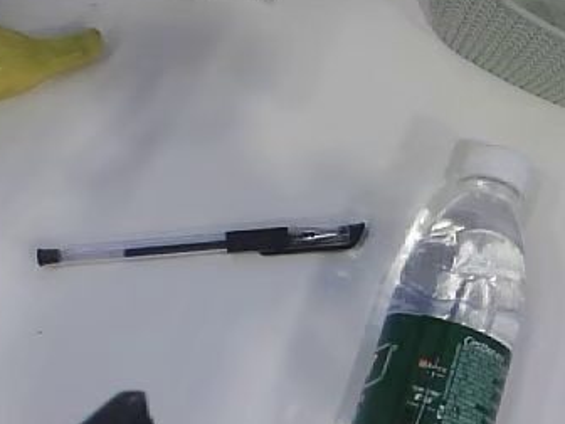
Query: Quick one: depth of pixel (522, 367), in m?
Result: 0.399 m.
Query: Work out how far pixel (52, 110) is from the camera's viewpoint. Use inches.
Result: 16.3 in.
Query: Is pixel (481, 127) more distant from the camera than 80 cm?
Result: Nope.
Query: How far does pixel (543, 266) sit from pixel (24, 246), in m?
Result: 0.253 m.
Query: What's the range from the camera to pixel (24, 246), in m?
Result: 0.392 m.
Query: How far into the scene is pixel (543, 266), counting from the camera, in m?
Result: 0.417 m.
